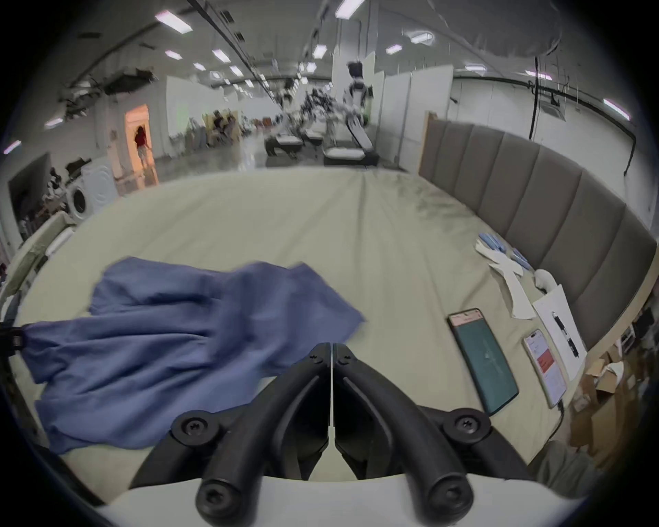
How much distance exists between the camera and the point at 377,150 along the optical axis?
3598 mm

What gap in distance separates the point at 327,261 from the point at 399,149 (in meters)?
3.412

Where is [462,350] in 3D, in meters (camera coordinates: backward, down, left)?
(-0.210, 0.118, -0.181)

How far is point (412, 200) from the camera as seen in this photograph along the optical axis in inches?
23.90

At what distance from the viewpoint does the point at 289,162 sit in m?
2.948

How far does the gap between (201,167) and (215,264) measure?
4.220 meters

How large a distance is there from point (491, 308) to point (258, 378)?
0.377 m

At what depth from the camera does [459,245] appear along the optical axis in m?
0.411

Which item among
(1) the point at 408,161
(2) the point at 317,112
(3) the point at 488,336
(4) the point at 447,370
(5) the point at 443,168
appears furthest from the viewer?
(2) the point at 317,112

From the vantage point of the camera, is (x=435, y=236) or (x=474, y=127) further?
(x=474, y=127)

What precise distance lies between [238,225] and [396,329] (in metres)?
0.384

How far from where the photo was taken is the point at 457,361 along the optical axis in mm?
199

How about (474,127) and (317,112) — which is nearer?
(474,127)

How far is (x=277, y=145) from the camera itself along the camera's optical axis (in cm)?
312.5

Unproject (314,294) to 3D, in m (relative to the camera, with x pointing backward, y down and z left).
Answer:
(-0.262, 0.041, 0.020)

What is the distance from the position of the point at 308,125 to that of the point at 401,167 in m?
2.760

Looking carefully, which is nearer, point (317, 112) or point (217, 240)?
point (217, 240)

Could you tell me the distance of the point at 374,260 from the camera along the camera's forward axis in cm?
34.4

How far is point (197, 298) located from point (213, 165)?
13.742 feet

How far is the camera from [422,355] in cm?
21.0

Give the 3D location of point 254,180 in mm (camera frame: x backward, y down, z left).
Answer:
(-675, -320, 290)

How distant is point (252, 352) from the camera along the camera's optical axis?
0.191m

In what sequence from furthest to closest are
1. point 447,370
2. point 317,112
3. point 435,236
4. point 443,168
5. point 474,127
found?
point 317,112 > point 443,168 > point 474,127 > point 435,236 > point 447,370
